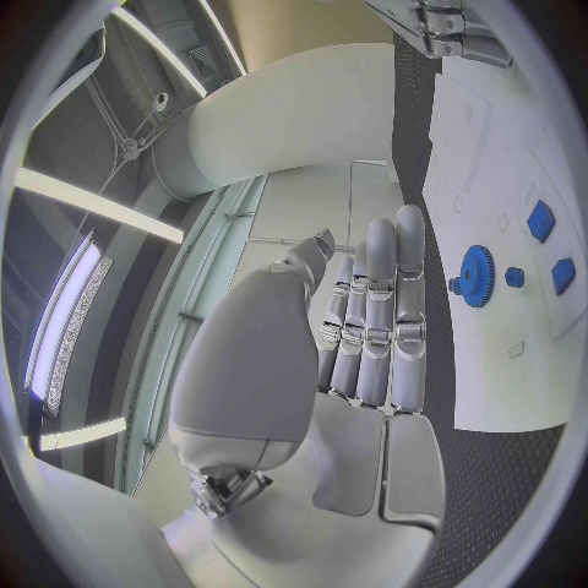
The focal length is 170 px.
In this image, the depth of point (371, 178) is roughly 4.8 ft.
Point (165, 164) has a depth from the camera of 4.0 ft.
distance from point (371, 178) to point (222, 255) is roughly 5.6 ft
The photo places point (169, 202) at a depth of 4.8 ft.
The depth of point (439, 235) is 0.8 ft.
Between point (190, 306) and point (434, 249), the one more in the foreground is point (434, 249).
